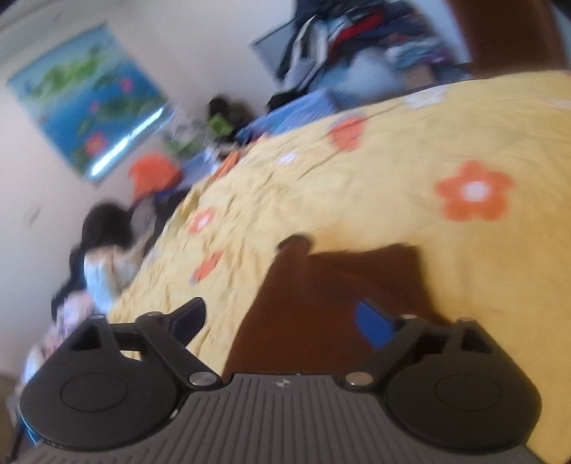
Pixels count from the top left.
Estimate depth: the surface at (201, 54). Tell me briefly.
From the lens, the surface at (201, 54) is about 7.4ft away.
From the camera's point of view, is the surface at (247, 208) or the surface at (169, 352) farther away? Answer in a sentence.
Comparing the surface at (169, 352) with the surface at (247, 208), the object at greater depth is the surface at (247, 208).
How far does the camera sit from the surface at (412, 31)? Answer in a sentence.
The range from the camera to the surface at (412, 31) is 4.0ft.
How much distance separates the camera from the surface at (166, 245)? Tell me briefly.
The surface at (166, 245) lies at roughly 2.2ft from the camera.
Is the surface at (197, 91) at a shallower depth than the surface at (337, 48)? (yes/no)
no
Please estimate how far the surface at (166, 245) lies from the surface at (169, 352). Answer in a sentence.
The distance of the surface at (166, 245) from the surface at (169, 352) is about 2.2ft.
